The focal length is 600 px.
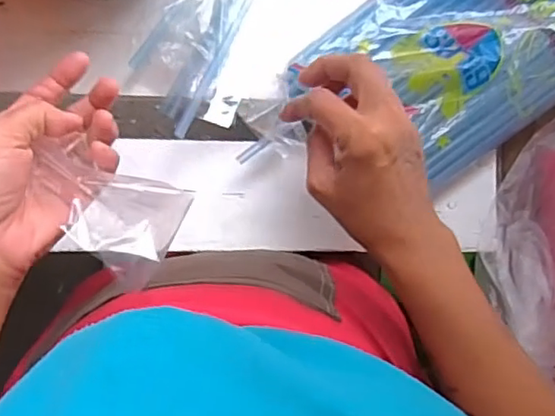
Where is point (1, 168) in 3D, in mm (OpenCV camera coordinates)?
(-145, -20, 313)

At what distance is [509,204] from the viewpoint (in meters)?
0.53

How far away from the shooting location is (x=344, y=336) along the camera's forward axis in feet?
1.09

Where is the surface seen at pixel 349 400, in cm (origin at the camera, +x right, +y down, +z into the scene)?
(2.6, 7.1, 21.5)

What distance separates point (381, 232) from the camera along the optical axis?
0.37 metres

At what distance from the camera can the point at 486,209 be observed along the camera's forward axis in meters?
0.53

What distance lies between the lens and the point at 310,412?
0.20 metres

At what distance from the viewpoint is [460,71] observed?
47.7 cm

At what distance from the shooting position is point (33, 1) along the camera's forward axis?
485 millimetres

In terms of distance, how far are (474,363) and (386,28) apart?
0.893 ft

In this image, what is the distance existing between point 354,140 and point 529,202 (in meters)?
0.26

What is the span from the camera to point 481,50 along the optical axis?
0.48 metres

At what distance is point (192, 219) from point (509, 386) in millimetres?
273

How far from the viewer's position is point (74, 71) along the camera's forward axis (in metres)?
0.38

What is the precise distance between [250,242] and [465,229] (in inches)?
7.46

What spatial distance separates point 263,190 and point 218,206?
0.130ft

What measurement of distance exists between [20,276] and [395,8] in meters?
0.36

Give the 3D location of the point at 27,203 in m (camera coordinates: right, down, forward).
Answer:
(-0.142, -0.002, 0.337)
